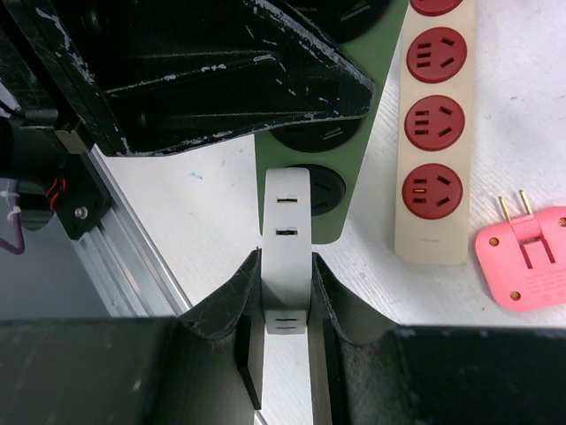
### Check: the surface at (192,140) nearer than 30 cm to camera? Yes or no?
yes

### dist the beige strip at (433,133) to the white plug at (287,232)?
15.3 cm

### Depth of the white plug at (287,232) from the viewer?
11.8 cm

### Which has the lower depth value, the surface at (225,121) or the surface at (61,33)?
the surface at (61,33)

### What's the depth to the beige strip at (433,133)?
22.3 cm

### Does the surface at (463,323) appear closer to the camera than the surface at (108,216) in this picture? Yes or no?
yes

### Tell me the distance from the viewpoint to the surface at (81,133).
10.2 cm

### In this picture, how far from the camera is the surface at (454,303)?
24.4 cm

